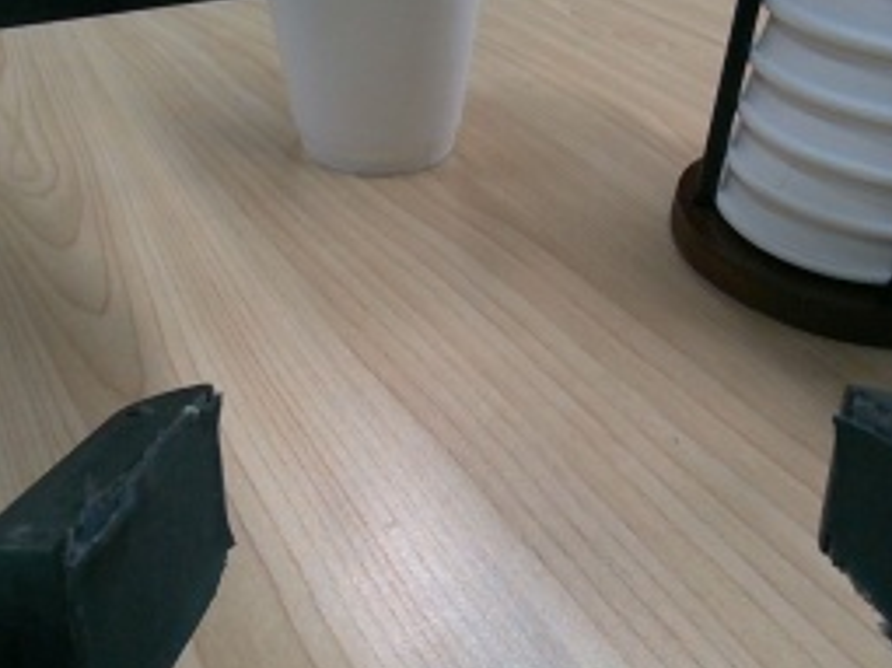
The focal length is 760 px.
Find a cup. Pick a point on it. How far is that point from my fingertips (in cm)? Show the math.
Where the fingertips would meet: pixel (516, 424), depth ≈ 11.2 cm
Cup: pixel (372, 19), depth ≈ 23.7 cm
Forward = object depth - fingertip depth = 23.7 - 11.2 = 12.5 cm
Right of the fingertips ≈ -3.5 cm
Down from the fingertips ≈ -12.0 cm
Total distance = √(forward² + right² + down²) = √(12.5² + (-3.5)² + (-12.0)²) = 17.7 cm
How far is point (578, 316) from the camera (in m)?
0.218
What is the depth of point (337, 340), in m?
0.206
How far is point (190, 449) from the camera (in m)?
0.083
